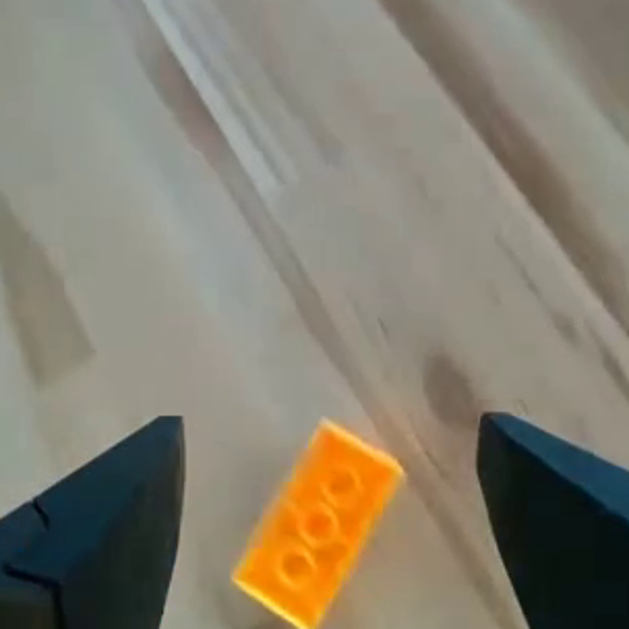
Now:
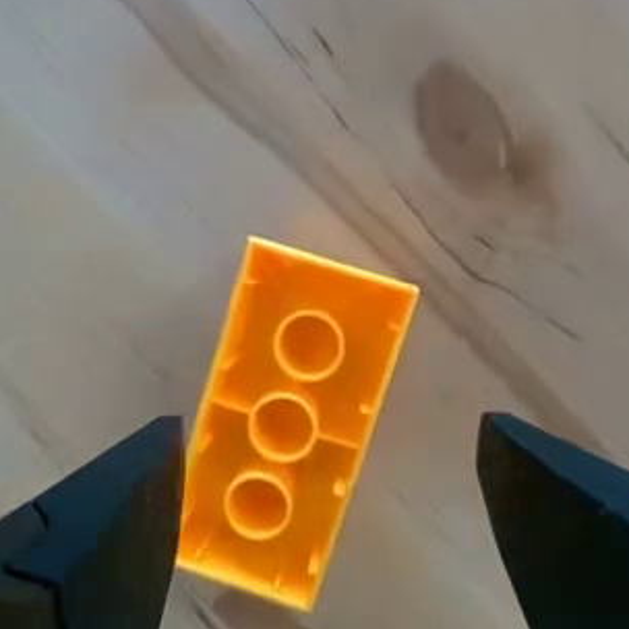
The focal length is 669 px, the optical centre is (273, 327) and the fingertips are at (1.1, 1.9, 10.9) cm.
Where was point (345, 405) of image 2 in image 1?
[352, 525]
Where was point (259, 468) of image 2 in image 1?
[301, 549]
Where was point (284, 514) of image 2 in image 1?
[309, 578]
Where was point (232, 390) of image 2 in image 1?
[295, 500]
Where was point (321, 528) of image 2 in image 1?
[326, 590]
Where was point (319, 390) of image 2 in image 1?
[342, 514]
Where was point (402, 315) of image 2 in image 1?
[391, 482]
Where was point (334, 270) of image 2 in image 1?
[362, 448]
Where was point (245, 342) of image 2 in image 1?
[311, 474]
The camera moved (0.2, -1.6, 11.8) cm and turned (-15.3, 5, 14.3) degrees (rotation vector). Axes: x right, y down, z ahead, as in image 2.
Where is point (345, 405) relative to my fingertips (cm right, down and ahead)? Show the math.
Same point in image 1: (352, 525)
Lens distortion: small
With the camera's turn undone = (352, 525) rotated by (15.3, -5, -14.3) degrees = (314, 325)
Disparity in y = 325 - 405 = -80 px
Pixels from centre = 325 - 327 = -2 px
Depth = (focal length * move down - pixels from centre * move ahead) / disparity = (669 * (-1.6) - (-2) * 11.8) / (-80) = (-1070.4 - (-23.6)) / (-80) = -1046.8 / (-80) = 13.1 cm
Right of the camera = (x - centre x) * depth / focal length = (345 - 273) * 13.1 / 669 = 1.4 cm
Down from the camera = (y - centre y) * depth / focal length = (405 - 327) * 13.1 / 669 = 1.5 cm
From the fingertips = (right, down, depth) - fingertips = (1.4, 1.5, 13.1) - (1.1, 1.9, 10.9) = (0.3, -0.4, 2.2) cm
Would closing now pinch that exact spot? no
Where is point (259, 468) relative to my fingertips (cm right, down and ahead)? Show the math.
Same point in image 1: (301, 549)
Lens distortion: small
With the camera's turn undone = (301, 549) rotated by (15.3, -5, -14.3) degrees = (273, 358)
Disparity in y = 358 - 468 = -110 px
Pixels from centre = 358 - 327 = 31 px
Depth = (focal length * move down - pixels from centre * move ahead) / disparity = (669 * (-1.6) - 31 * 11.8) / (-110) = (-1070.4 - 365.8) / (-110) = -1436.2 / (-110) = 13.1 cm
Right of the camera = (x - centre x) * depth / focal length = (259 - 273) * 13.1 / 669 = -0.3 cm
Down from the camera = (y - centre y) * depth / focal length = (468 - 327) * 13.1 / 669 = 2.8 cm
From the fingertips = (right, down, depth) - fingertips = (-0.3, 2.8, 13.1) - (1.1, 1.9, 10.9) = (-1.4, 0.9, 2.2) cm
Would closing now pinch that exact spot? no
